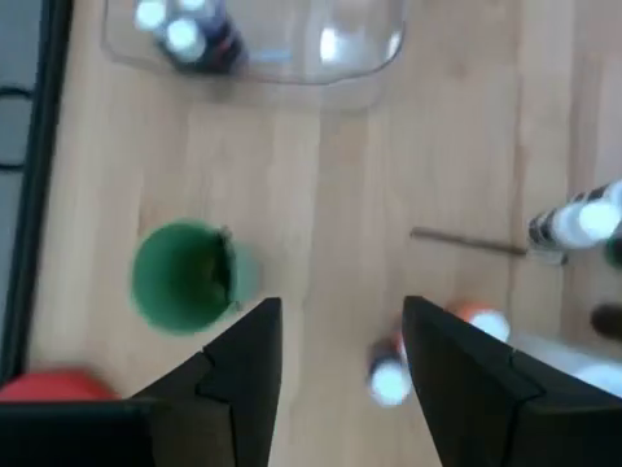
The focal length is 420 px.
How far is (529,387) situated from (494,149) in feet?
1.246

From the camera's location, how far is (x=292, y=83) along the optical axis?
429mm

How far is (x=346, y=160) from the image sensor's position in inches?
16.42

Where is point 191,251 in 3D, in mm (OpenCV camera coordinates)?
(-103, 15, 356)

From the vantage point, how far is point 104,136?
0.450 m

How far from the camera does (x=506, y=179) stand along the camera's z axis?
15.61 inches

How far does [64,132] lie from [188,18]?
0.219 meters

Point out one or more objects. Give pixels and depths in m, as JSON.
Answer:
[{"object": "blue bottle", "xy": [388, 374], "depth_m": 0.303}]

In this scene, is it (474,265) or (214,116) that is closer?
(474,265)

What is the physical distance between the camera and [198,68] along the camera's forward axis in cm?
40.1

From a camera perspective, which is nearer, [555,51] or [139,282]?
[139,282]

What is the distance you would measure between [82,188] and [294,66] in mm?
262

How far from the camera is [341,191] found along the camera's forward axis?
41.5cm

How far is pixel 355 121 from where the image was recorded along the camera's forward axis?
1.373 feet

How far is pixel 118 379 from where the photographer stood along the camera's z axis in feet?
1.411

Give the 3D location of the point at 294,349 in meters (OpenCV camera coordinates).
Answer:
(-0.016, 0.114, 0.411)

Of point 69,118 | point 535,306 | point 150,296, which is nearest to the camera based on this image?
point 150,296

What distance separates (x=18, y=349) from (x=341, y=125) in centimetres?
41.6
